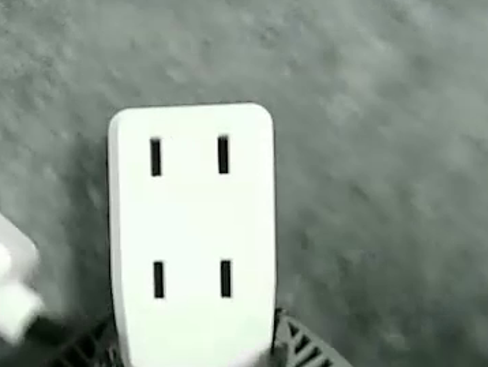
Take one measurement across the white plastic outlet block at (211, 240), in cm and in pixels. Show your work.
Physical size ≈ 2.9 cm
Edges: (110, 243), (274, 239)
Size in pixels = √((274 − 110)² + (243 − 239)²) = 164 px
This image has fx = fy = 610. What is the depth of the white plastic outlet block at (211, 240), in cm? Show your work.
Depth = focal length × physical size ÷ size in pixels = 610 × 2.9 ÷ 164 = 10.8 cm
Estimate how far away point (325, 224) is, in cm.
12.4
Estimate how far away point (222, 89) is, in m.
0.126
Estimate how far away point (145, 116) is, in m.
0.109
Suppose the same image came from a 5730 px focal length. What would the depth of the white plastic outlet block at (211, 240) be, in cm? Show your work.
Depth = focal length × physical size ÷ size in pixels = 5730 × 2.9 ÷ 164 = 101.3 cm
